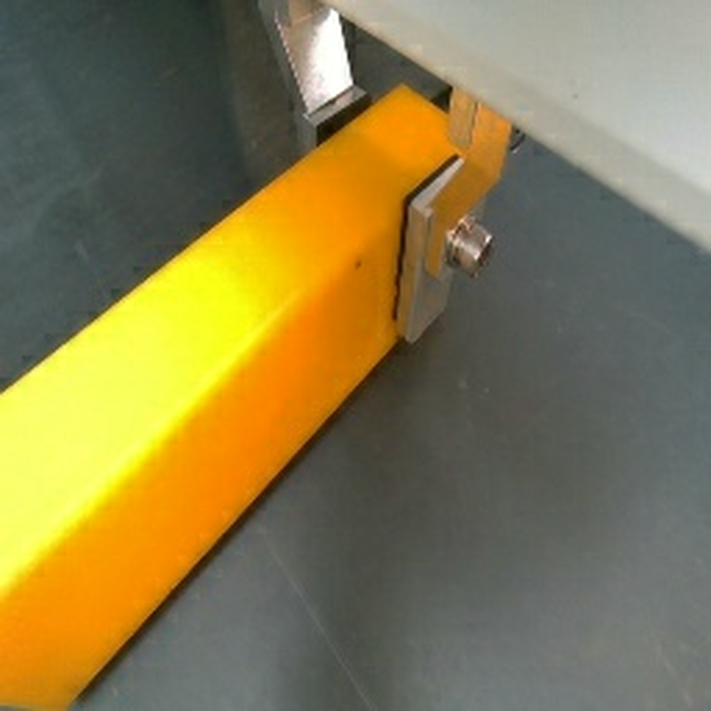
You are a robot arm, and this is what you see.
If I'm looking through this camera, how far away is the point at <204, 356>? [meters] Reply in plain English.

The estimated depth of the point at <204, 356> from the camera is 0.105 m.

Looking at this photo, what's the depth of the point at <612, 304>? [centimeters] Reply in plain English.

From where the picture was taken, the point at <612, 304> is about 17.2 cm away.

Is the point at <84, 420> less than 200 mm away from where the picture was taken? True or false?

True

